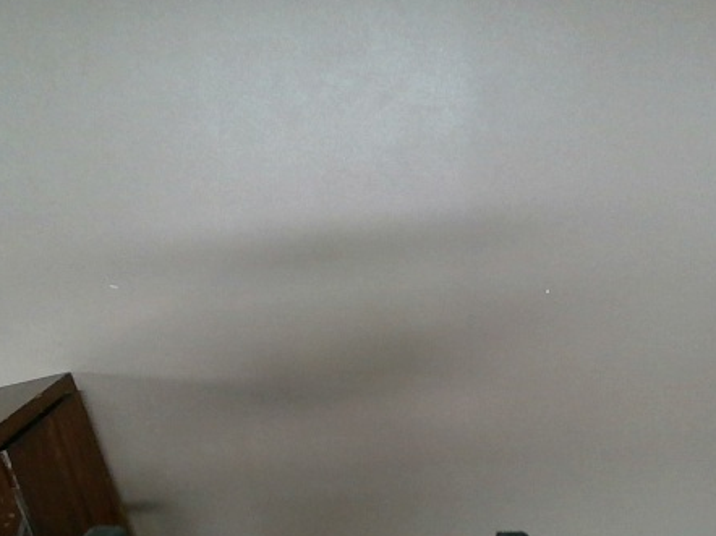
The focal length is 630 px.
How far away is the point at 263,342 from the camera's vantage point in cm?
48.9

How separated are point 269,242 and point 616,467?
337mm

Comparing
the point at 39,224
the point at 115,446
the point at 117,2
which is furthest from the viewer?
the point at 115,446

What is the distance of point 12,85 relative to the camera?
1.483 ft

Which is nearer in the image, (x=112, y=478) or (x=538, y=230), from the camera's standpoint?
(x=538, y=230)

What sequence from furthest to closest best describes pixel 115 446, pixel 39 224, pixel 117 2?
pixel 115 446 → pixel 39 224 → pixel 117 2

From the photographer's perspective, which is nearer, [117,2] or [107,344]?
[117,2]

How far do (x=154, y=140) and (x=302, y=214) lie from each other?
0.119 meters

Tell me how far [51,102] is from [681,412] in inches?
21.16

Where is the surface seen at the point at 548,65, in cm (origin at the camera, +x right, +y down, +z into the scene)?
(13.4, -14.2, 45.1)

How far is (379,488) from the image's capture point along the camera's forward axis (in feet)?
1.682

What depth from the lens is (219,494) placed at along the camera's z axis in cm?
51.4

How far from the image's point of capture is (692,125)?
0.459 meters

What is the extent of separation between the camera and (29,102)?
0.454m

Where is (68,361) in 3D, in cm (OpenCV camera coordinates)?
(-23.0, 7.5, 49.2)

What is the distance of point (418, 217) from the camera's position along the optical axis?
47.1 cm

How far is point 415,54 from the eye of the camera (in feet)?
1.474

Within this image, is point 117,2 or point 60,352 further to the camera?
point 60,352

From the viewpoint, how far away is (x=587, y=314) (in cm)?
48.6

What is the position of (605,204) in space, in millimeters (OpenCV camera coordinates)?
(183, -46, 470)

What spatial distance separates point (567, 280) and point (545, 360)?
65 mm

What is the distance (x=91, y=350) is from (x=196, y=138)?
0.187 metres

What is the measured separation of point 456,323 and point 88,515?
1.035 feet
